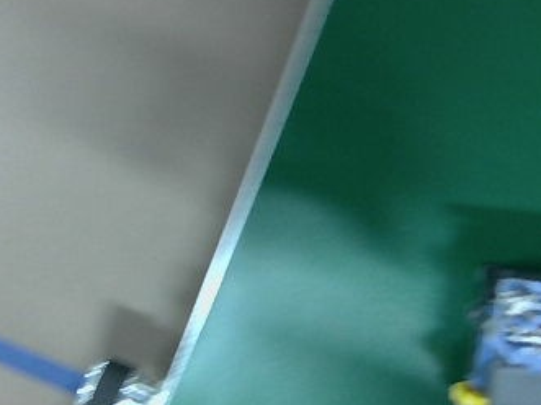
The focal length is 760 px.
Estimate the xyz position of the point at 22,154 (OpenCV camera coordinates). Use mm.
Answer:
(-94, -18, 287)

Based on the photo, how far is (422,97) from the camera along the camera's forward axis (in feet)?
0.68

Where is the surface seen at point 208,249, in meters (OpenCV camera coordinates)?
(-0.024, 0.018, 0.287)

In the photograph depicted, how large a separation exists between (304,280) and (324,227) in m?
0.02

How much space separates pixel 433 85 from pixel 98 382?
146mm

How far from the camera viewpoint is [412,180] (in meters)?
0.21

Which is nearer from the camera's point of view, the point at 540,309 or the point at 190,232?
the point at 540,309

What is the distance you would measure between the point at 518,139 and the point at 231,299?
9.1cm

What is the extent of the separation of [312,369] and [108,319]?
0.11 meters

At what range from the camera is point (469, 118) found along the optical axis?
206 millimetres

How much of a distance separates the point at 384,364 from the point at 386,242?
35 mm

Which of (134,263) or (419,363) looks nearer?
(419,363)

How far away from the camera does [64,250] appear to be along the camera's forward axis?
0.952 ft

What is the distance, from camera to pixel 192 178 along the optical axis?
28.5cm

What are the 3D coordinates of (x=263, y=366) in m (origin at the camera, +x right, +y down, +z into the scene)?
(-0.002, 0.047, 0.217)

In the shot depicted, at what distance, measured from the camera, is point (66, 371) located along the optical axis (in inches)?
11.62

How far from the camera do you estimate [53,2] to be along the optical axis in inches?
11.05

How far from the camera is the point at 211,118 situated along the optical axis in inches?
11.12

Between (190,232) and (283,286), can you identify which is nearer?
(283,286)

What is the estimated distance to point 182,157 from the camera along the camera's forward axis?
11.20 inches
